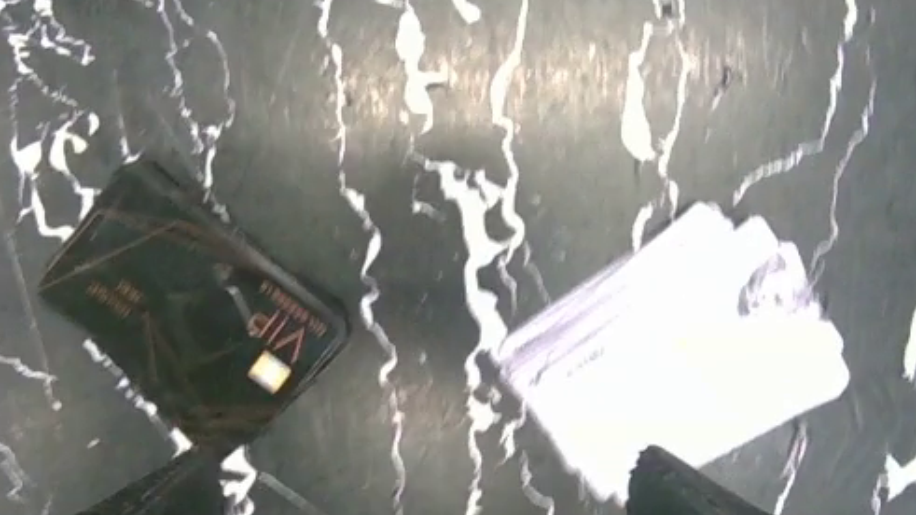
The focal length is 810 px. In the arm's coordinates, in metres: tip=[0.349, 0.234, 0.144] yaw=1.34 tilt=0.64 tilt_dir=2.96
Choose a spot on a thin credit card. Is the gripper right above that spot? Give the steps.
Thin credit card: at (204, 320)
Where the gripper would land: (437, 330)
Gap right in the image ≈ -0.075 m
Gap up in the image ≈ 0.006 m
Image right, in the arm's axes = (cos(yaw), sin(yaw)) = (cos(1.34), sin(1.34)) = (0.229, 0.973)
Image up, in the arm's axes = (-sin(yaw), cos(yaw)) = (-0.973, 0.229)
Move = gap right × image right + gap up × image up = -0.075 × (0.229, 0.973) + 0.006 × (-0.973, 0.229) = (-0.023, -0.072) m
Target = tip + move = (0.349, 0.234) + (-0.023, -0.072) = (0.326, 0.162) m
Distance to move = √((-0.023)² + (-0.072)²) = 0.076 m
Lined up (within 0.02 m)? 0.076 ≥ 0.02, so no
